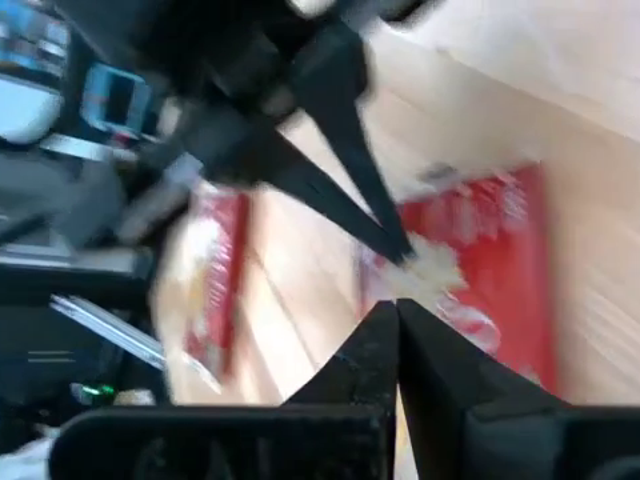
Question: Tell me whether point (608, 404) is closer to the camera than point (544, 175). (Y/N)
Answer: Y

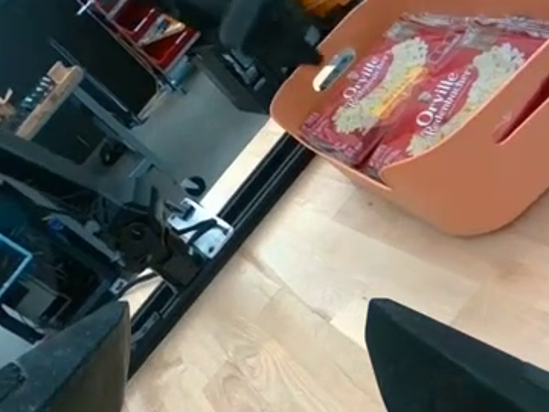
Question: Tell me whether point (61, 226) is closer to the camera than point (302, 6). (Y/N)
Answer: Y

